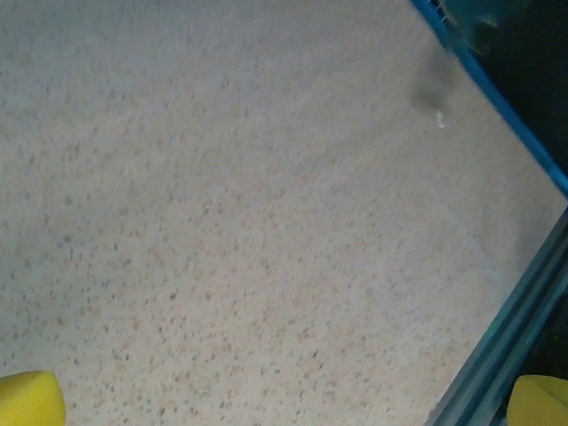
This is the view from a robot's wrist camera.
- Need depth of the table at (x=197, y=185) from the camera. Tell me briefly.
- The depth at the table at (x=197, y=185) is 341 mm.
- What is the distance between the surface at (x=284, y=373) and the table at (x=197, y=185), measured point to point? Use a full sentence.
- The estimated distance from the table at (x=197, y=185) to the surface at (x=284, y=373) is 150 mm.
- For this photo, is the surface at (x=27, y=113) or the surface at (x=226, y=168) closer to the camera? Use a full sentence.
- In the comparison between the surface at (x=27, y=113) and the surface at (x=226, y=168), the closer to the camera is the surface at (x=27, y=113).
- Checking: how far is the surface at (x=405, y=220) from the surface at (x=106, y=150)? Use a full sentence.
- In the real scene, the surface at (x=405, y=220) and the surface at (x=106, y=150) are separated by 276 mm, point to point.
